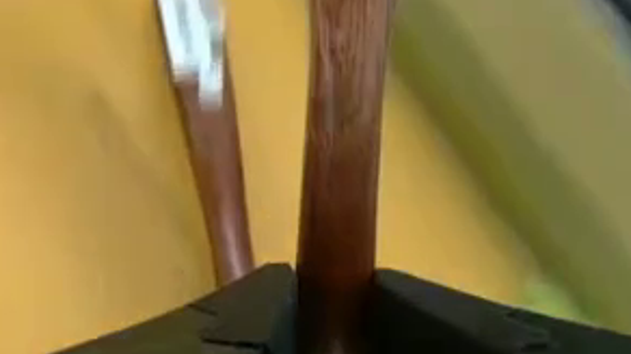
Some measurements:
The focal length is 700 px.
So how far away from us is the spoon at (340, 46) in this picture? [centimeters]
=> 9.3 centimeters
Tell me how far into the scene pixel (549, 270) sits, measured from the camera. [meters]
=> 0.236 meters
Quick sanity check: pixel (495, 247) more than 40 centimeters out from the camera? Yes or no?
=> no
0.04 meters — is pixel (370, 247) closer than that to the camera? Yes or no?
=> no
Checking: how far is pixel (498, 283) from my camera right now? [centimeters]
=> 23.1 centimeters
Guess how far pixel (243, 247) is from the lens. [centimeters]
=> 19.5 centimeters
